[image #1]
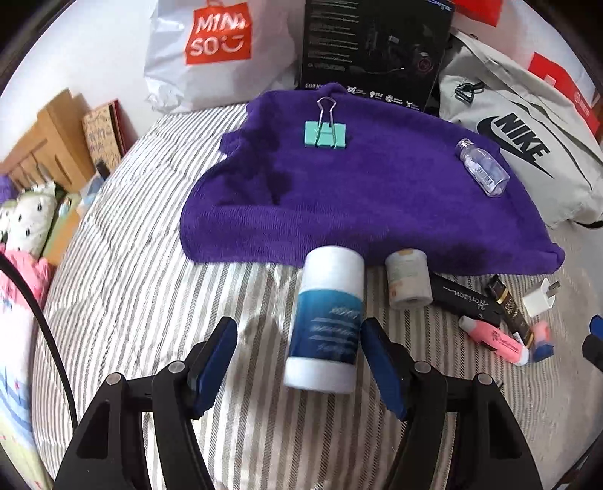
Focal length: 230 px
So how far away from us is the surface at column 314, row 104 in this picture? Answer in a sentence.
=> It's 8.8 inches away.
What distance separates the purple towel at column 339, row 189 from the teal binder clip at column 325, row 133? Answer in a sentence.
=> I get 2.8 inches.
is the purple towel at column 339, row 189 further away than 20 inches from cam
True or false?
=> False.
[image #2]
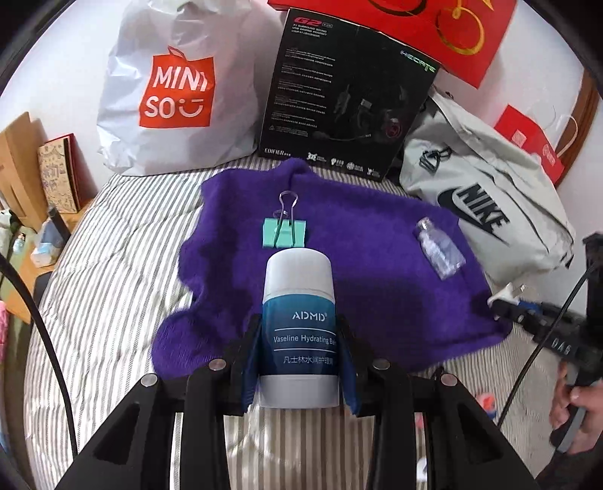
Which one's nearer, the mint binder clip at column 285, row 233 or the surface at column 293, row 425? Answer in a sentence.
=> The surface at column 293, row 425 is in front.
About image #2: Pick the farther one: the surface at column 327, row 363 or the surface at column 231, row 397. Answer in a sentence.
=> That would be the surface at column 327, row 363.
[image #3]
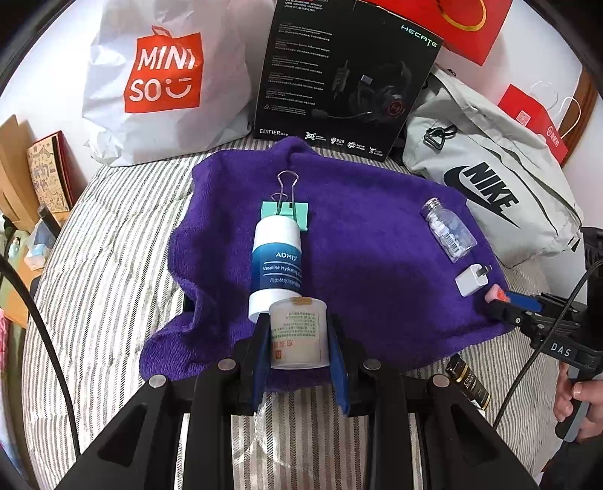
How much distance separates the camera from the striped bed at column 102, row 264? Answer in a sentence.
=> It's 6.2 inches away.
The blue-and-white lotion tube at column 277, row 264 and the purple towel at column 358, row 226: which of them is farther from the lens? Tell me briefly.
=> Farther: the purple towel
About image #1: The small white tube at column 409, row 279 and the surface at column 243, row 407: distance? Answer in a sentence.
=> The distance is about 4.8 inches.
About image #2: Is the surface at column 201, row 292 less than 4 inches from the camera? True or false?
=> False.
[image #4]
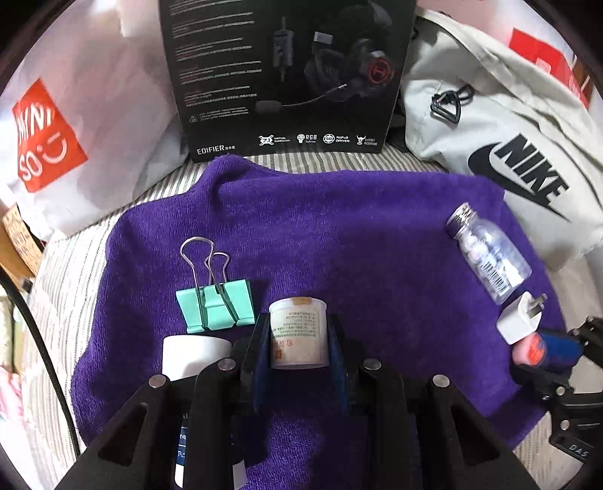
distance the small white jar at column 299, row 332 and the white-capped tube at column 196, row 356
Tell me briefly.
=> roughly 1.8 inches
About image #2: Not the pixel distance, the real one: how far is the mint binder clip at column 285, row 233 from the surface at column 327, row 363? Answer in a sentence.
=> I get 6.1 inches.
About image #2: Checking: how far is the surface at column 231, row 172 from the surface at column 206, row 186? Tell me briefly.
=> Around 1.2 inches, point to point.
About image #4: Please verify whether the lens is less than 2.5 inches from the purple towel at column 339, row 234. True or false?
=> False.
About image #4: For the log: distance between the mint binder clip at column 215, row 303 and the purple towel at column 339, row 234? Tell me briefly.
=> ~3.7 inches
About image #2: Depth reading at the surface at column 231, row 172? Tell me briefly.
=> Estimated at 9.2 inches.
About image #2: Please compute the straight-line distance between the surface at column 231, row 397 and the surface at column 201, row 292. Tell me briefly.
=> Roughly 3.7 inches in a straight line.
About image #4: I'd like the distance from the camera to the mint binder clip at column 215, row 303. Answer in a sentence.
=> It's 4.6 inches away.
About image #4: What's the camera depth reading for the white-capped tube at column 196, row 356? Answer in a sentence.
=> It's 3.4 inches away.
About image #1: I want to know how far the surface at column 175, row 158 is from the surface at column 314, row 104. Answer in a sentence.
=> They're about 6.7 inches apart.
